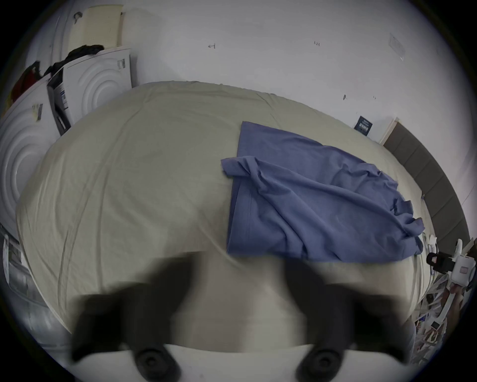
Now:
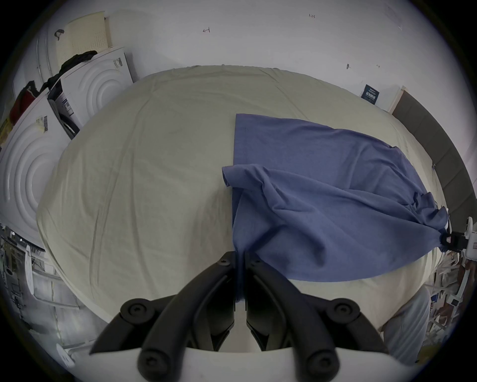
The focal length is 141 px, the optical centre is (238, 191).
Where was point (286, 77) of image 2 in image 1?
[282, 104]
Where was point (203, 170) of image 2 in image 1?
[174, 208]
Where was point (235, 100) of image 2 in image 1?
[224, 126]
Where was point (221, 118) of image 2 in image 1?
[205, 146]
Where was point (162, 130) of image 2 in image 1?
[142, 151]
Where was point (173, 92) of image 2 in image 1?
[164, 107]
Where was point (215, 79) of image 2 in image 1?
[209, 99]
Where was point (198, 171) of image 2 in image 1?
[168, 208]
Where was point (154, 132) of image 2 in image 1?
[133, 152]
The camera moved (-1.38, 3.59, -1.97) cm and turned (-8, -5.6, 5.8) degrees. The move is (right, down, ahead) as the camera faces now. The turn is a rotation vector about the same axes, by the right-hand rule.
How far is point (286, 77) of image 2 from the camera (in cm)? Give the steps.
Same point in image 1: (282, 104)
Lens distortion: too large to triangulate
Depth ~ 50.4 cm
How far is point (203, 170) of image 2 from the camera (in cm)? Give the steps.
Same point in image 1: (174, 208)
Lens distortion: too large to triangulate
Depth ~ 20.1 cm
